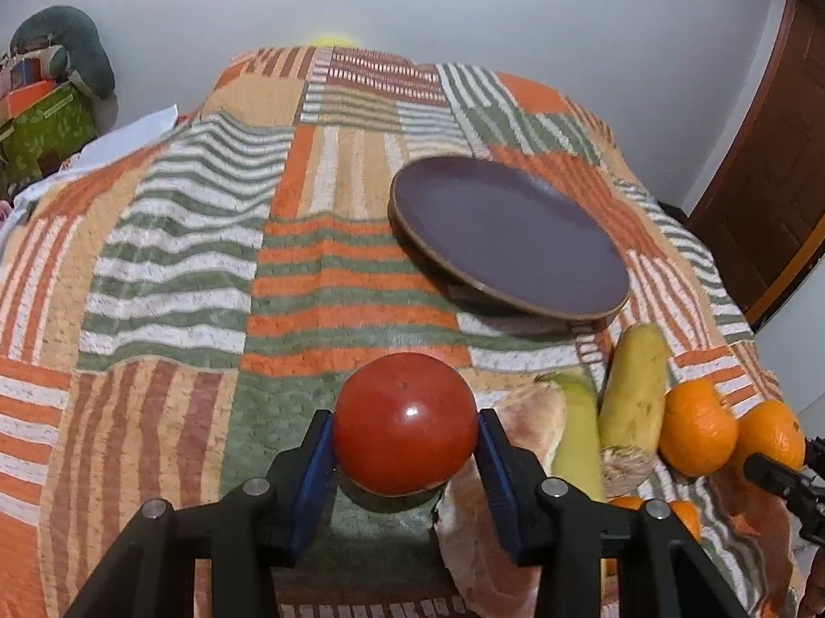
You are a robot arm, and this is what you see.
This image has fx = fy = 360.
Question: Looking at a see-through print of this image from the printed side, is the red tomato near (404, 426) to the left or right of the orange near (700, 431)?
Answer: left

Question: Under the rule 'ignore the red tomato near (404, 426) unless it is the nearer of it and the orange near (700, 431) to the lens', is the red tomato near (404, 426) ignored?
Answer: no

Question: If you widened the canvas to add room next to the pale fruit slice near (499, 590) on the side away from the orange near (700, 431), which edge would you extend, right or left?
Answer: left

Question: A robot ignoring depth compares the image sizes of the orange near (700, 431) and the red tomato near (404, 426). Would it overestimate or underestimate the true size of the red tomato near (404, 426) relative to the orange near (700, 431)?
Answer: overestimate

